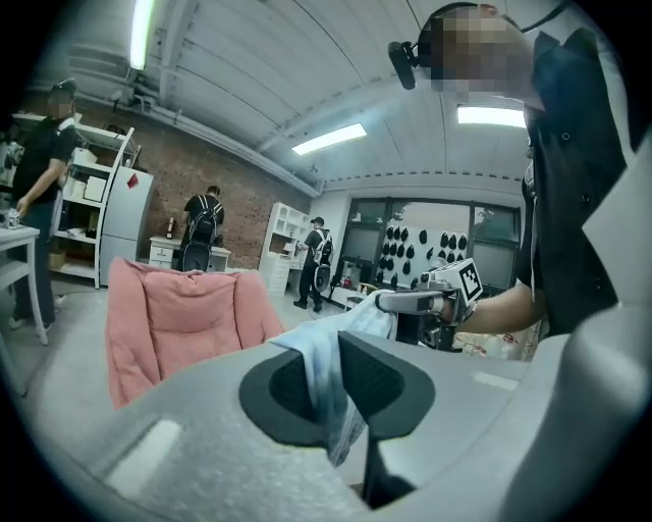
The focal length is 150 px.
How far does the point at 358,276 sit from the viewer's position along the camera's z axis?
336.2cm

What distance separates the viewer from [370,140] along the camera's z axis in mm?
2004

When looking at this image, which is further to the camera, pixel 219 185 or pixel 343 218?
pixel 343 218

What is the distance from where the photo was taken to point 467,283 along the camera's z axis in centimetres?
20.3

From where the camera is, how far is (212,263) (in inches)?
94.44

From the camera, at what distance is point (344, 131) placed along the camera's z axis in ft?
5.274

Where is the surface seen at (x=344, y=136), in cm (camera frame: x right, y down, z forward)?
(18.9, -152.9, 169.3)

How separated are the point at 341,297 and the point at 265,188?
9.591 feet

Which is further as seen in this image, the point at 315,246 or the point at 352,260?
the point at 352,260

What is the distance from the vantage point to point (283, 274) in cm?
311.0

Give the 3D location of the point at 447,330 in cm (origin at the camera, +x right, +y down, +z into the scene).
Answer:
(19.7, 12.7, 20.6)

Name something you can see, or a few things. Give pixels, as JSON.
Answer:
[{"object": "pink chair", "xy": [172, 316]}, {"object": "cloth", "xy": [327, 383]}]

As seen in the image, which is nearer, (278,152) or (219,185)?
(219,185)

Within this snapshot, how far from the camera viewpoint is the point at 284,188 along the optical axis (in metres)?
3.447

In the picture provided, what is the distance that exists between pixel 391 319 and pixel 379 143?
2661mm

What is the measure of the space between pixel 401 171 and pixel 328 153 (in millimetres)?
1438

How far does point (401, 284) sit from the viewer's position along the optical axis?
2846mm

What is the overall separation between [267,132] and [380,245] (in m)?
3.097
